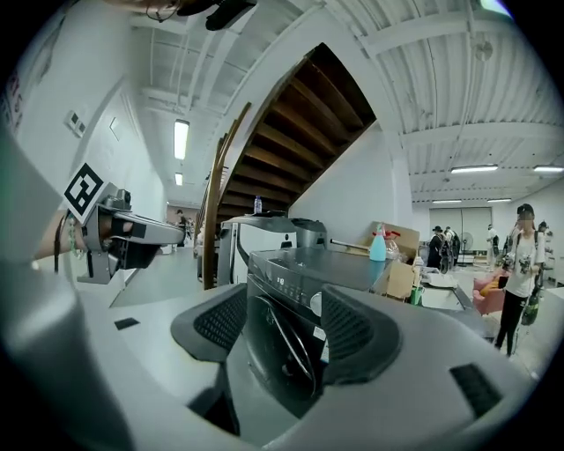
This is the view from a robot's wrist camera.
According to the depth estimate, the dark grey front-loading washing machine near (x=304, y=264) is 0.5 m from the camera.
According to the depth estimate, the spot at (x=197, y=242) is 2.1 m from the camera.
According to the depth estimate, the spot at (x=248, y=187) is 1.9 m from the camera.
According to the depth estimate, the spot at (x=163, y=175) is 3.4 m from the camera.
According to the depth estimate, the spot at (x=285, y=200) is 2.4 m from the camera.
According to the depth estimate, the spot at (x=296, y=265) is 0.5 m from the camera.
